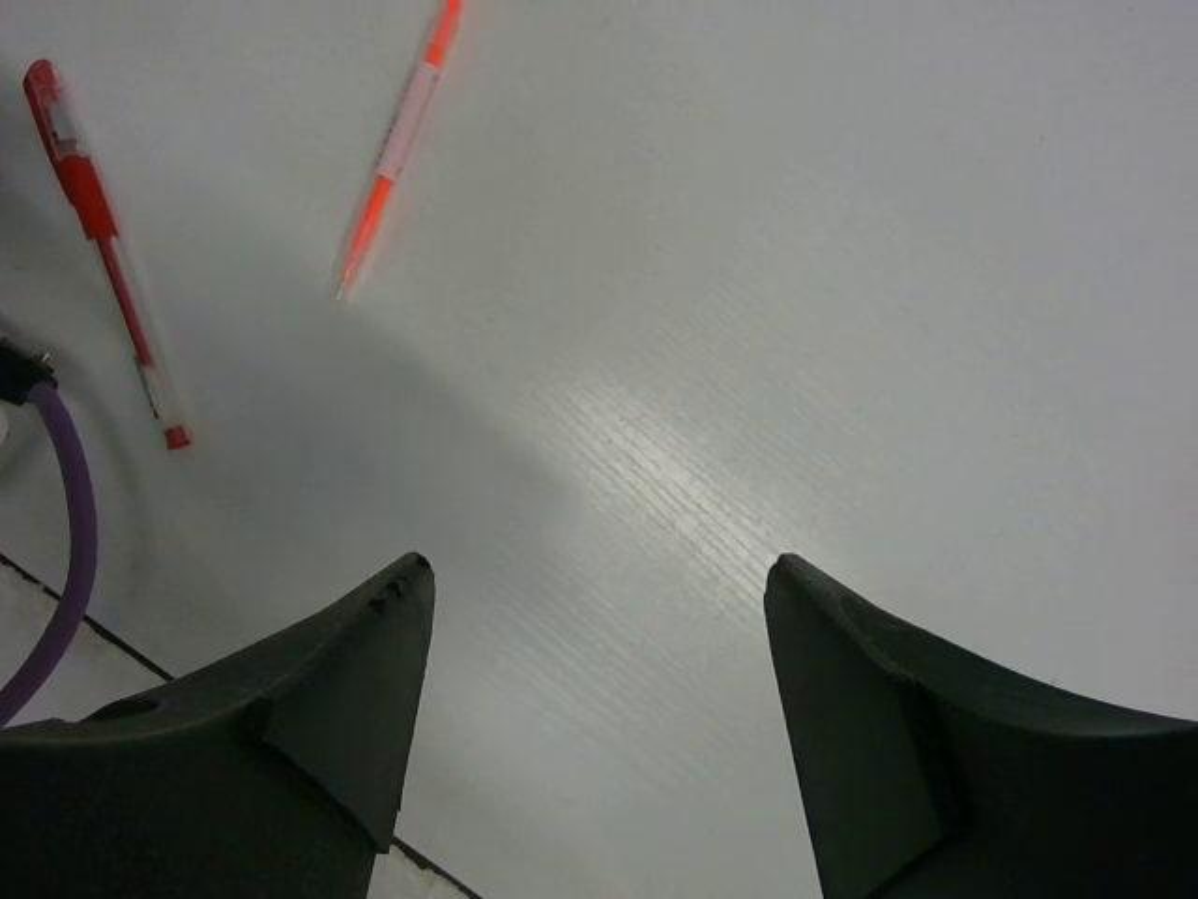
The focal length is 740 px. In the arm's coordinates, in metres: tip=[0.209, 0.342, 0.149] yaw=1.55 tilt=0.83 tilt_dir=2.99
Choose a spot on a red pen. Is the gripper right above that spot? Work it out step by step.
Red pen: pixel (43, 88)
Spot straight below the gripper: (548, 502)
Gap right in the image ≈ -0.185 m
Gap up in the image ≈ 0.158 m
Image right, in the arm's axes = (cos(yaw), sin(yaw)) = (cos(1.55), sin(1.55)) = (0.021, 1.000)
Image up, in the arm's axes = (-sin(yaw), cos(yaw)) = (-1.000, 0.021)
Move = gap right × image right + gap up × image up = -0.185 × (0.021, 1.000) + 0.158 × (-1.000, 0.021) = (-0.162, -0.182) m
Goal = tip + move = (0.209, 0.342) + (-0.162, -0.182) = (0.047, 0.160) m
Distance to move = √((-0.162)² + (-0.182)²) = 0.244 m
Lined up (within 0.02 m)? 0.244 ≥ 0.02, so no
